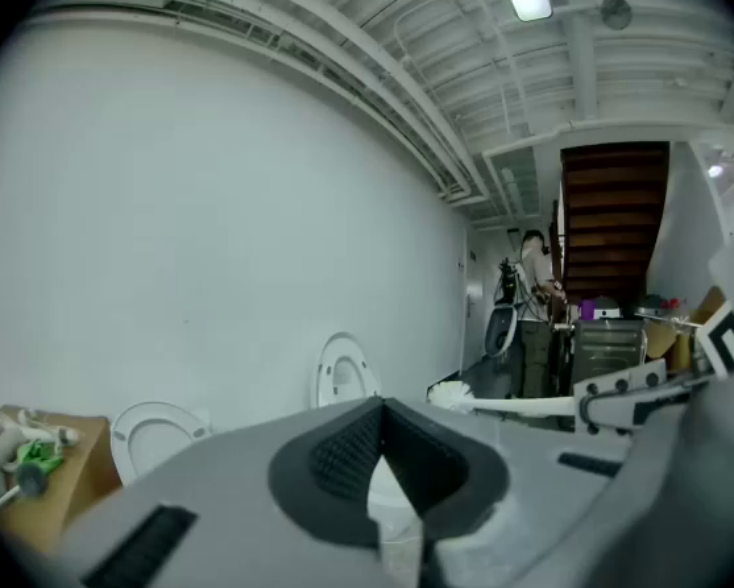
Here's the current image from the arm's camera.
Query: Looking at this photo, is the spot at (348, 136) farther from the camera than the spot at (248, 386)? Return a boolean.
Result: true
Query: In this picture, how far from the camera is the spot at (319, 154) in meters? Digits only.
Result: 1.074
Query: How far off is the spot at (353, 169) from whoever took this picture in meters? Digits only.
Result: 1.258
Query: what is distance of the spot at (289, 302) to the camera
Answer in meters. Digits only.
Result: 0.957
